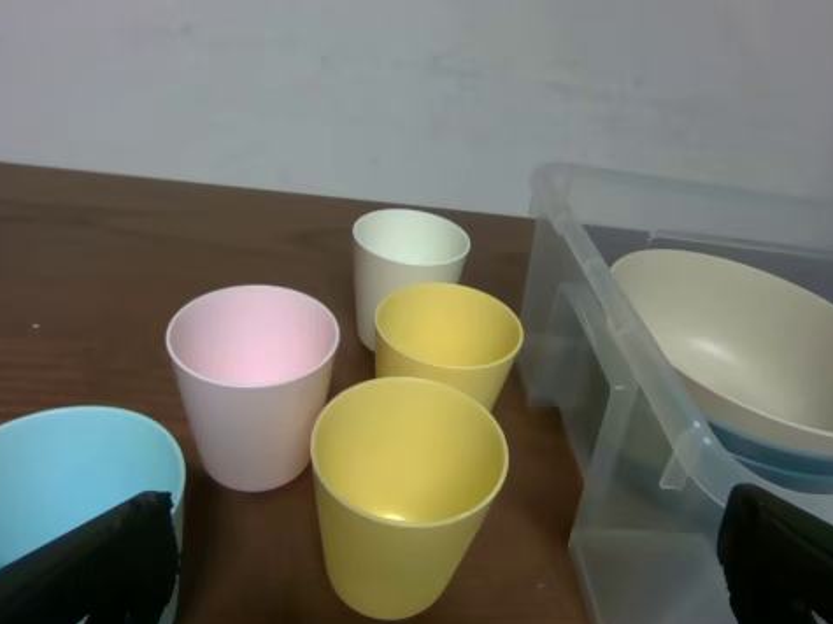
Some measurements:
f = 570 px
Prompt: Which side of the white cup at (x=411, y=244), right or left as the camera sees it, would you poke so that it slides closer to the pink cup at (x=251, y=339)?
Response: Right

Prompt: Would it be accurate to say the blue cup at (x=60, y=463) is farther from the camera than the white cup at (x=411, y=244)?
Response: No

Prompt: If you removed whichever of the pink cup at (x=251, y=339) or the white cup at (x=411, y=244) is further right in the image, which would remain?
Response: The pink cup

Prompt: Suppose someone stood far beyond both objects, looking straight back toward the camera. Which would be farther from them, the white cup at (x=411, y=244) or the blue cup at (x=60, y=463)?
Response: The blue cup

